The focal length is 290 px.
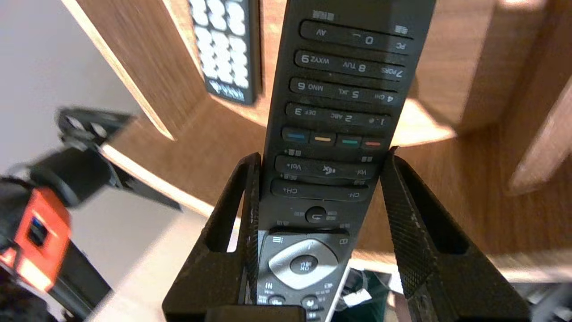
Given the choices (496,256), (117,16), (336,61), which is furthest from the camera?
(117,16)

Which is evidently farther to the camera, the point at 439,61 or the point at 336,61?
the point at 439,61

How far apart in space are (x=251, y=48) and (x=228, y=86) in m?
0.04

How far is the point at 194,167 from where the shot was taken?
257mm

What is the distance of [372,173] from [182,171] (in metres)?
0.19

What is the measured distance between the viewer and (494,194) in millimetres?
165

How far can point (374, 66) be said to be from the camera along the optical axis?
0.10m

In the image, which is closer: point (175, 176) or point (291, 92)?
point (291, 92)

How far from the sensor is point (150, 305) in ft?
0.71

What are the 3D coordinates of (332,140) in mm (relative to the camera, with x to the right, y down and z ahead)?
(17, -8, 112)

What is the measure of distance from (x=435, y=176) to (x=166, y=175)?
216 mm

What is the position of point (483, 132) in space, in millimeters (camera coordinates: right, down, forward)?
(136, -20, 197)

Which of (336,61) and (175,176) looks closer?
(336,61)

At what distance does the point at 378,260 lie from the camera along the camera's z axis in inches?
7.89

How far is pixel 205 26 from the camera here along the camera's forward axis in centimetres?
20.7

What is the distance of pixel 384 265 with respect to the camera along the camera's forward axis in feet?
0.66

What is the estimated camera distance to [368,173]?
11.3 centimetres

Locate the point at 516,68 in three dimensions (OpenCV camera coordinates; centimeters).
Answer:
(13.1, -5.3, 16.2)

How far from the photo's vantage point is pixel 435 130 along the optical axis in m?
0.22

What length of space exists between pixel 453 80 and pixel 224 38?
16.2cm

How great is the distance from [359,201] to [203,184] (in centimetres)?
16.9

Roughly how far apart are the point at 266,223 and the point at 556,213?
5.25 inches

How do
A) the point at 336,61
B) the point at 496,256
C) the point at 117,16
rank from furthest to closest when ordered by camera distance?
1. the point at 117,16
2. the point at 496,256
3. the point at 336,61
